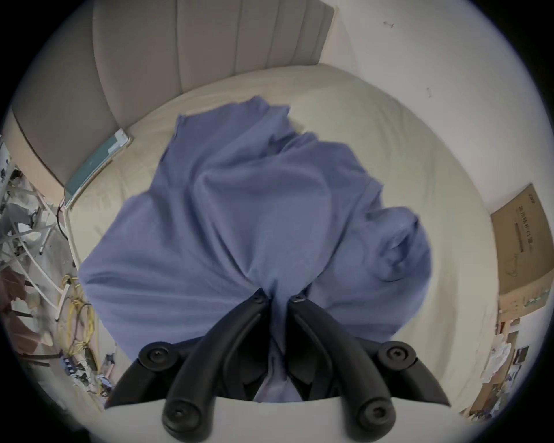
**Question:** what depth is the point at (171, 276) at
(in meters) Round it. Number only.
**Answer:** 0.12

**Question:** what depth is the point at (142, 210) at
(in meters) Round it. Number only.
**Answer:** 0.12

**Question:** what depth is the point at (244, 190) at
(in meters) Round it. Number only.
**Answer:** 0.15

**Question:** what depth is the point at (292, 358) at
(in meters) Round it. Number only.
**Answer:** 0.08

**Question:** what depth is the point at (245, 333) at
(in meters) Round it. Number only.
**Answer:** 0.06

